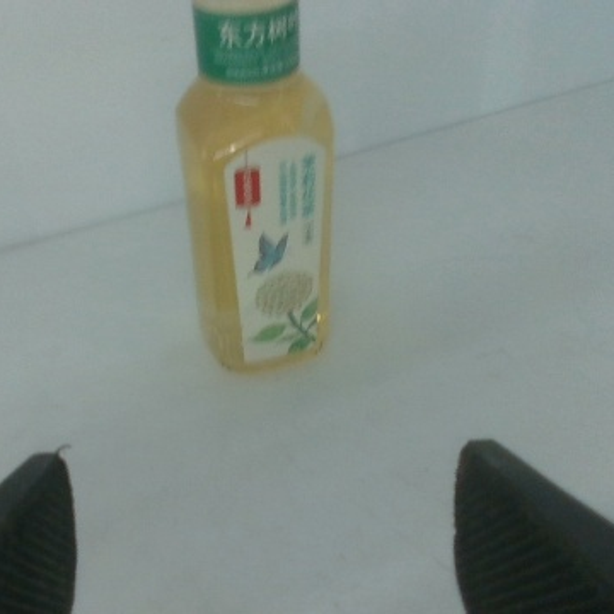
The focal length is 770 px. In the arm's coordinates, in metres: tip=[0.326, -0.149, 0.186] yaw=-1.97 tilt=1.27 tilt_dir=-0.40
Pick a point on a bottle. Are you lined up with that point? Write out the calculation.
Bottle: at (256, 127)
Where the gripper would land if lowered vertically: below the image
Error right in the image ≈ 0.006 m
Error up in the image ≈ 0.203 m
Image right, in the arm's axes = (cos(yaw), sin(yaw)) = (cos(-1.97), sin(-1.97)) = (-0.389, -0.921)
Image up, in the arm's axes = (-sin(yaw), cos(yaw)) = (0.921, -0.389)
Move = error right · image right + error up · image up = 0.006 · (-0.389, -0.921) + 0.203 · (0.921, -0.389) = (0.185, -0.084) m
New position = tip + move = (0.326, -0.149) + (0.185, -0.084) = (0.511, -0.233) m
Length of the move = √(0.185² + (-0.084)²) = 0.203 m
Lined up (within 0.02 m)? 0.203 ≥ 0.02, so no
